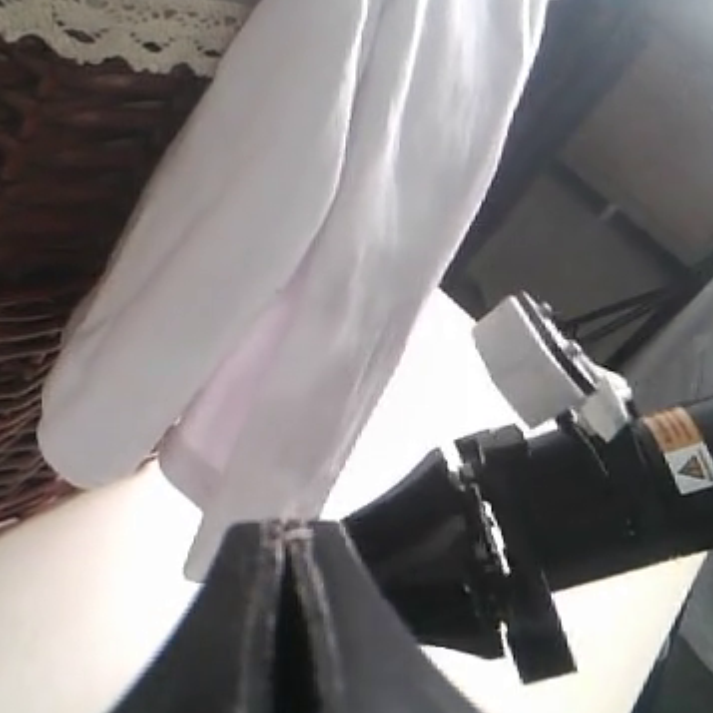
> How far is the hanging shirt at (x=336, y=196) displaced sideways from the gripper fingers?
right: 1.8 centimeters
